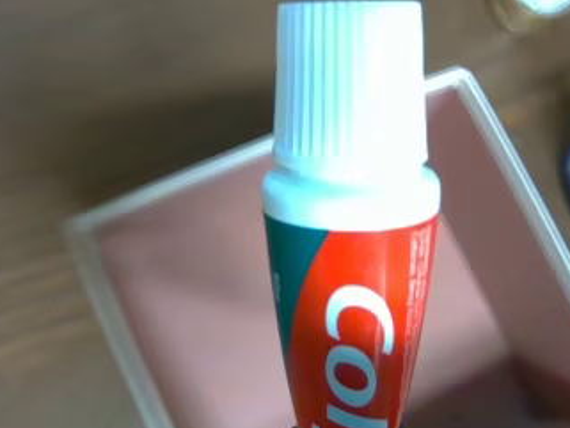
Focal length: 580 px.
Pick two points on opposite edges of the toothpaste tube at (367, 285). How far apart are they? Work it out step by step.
Physical size: about 1.8 cm
Edges: (274, 285), (428, 285)
Size in pixels = 428 - 274 = 154 px
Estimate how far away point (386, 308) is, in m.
0.06
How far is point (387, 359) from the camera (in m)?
0.07
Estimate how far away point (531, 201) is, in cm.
27.3
